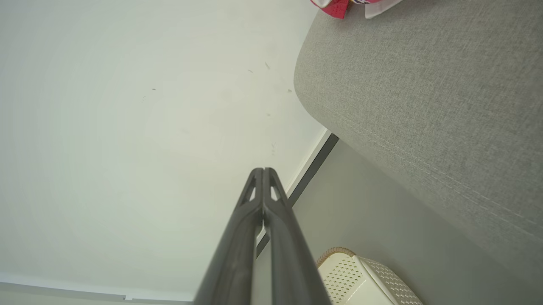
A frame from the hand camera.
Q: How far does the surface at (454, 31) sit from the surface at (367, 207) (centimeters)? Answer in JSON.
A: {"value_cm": 48.7}
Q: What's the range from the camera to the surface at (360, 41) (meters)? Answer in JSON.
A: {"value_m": 0.237}
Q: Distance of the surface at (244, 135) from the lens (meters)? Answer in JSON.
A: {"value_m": 0.636}
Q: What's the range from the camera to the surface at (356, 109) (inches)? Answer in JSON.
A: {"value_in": 9.6}
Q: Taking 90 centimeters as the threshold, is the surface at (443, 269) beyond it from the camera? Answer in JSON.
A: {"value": false}
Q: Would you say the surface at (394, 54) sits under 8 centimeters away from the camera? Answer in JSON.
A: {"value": false}
